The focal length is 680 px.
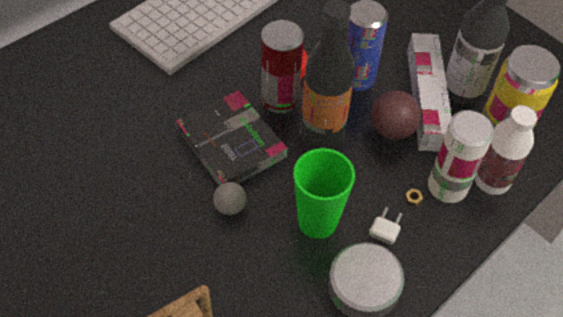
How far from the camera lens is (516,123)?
0.78 metres

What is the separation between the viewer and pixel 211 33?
101.2 centimetres

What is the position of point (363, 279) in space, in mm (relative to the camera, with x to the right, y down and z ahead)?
(93, 136, 773)

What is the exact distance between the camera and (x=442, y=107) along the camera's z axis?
35.85 inches

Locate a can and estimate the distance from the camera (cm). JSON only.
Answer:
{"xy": [366, 281], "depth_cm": 77.1}

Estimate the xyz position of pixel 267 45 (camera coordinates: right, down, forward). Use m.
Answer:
(-0.017, -0.140, 0.844)

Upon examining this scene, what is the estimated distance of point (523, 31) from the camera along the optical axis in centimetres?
105.6

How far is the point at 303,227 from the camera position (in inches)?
32.66

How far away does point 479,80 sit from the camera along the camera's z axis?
3.034ft

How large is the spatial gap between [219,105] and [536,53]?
420 mm

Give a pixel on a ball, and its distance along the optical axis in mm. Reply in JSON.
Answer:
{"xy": [230, 199], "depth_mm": 827}

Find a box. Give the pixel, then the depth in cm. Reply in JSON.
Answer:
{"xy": [428, 89], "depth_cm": 92.8}

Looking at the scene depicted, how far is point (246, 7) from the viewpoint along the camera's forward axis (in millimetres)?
1042

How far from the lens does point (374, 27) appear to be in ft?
2.84
